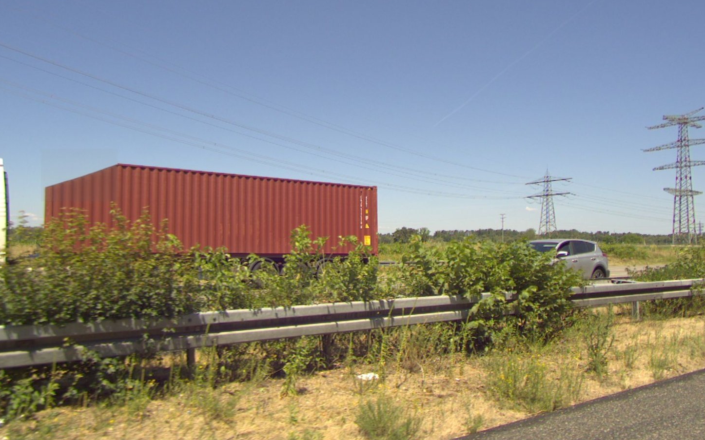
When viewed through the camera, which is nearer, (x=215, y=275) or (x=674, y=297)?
(x=215, y=275)

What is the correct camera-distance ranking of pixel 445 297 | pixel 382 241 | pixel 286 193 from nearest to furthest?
pixel 445 297, pixel 286 193, pixel 382 241

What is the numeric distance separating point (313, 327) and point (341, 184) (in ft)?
48.8

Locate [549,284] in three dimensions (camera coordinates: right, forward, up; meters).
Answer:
(2.67, 6.75, -0.85)

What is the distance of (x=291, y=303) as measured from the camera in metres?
4.69

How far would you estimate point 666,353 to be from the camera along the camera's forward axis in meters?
6.07

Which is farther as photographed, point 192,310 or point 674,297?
point 674,297

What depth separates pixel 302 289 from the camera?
15.6ft

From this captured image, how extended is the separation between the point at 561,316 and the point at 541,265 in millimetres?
763

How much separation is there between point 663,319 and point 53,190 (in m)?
15.2

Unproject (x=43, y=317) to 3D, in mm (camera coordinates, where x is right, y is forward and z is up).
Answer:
(-2311, 3423, -700)

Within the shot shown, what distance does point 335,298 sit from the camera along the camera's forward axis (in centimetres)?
500

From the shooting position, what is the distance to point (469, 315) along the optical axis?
227 inches

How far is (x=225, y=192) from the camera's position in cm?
1668

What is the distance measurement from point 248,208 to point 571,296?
39.8 ft

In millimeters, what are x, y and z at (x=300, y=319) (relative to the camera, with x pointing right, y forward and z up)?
(-521, 4741, -952)

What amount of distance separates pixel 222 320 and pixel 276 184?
1386cm

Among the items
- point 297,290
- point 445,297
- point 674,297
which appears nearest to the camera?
point 297,290

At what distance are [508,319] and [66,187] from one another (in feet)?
43.6

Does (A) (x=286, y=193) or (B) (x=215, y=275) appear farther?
(A) (x=286, y=193)

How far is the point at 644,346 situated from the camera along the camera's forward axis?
594cm

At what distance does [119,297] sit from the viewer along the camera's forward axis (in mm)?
3826

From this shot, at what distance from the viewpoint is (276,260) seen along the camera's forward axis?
4.70m
